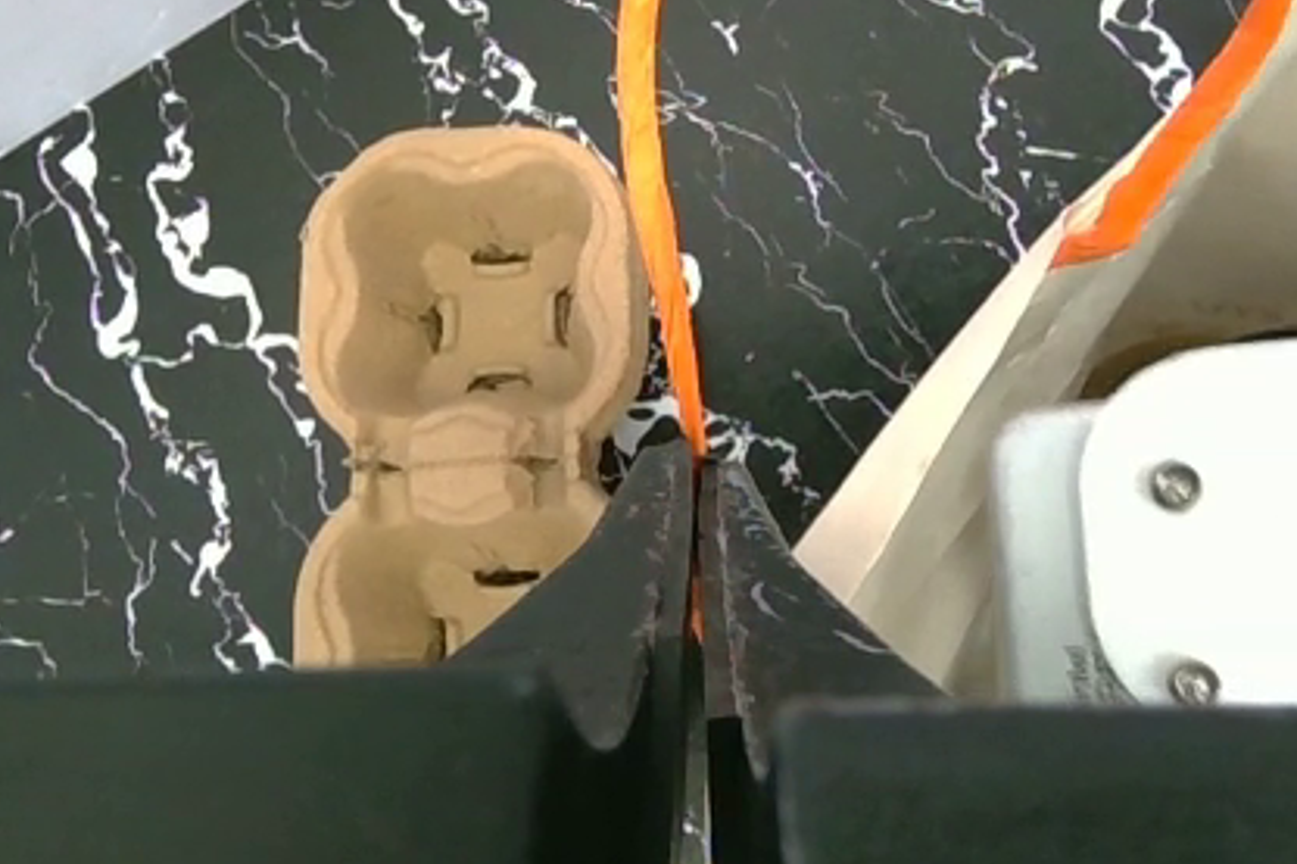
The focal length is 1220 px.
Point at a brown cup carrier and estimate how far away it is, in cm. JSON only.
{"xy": [472, 263], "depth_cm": 42.4}
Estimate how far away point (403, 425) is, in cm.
37.5
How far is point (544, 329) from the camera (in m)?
0.411
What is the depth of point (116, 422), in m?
0.462
